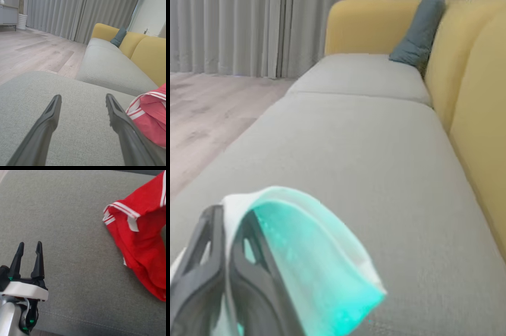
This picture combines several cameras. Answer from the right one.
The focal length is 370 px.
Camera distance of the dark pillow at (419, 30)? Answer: 212.7cm
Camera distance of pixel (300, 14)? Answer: 339.8cm
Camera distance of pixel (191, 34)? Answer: 350.8cm
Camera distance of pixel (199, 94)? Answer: 283.4cm
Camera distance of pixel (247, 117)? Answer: 231.1cm
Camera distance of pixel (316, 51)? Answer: 350.3cm
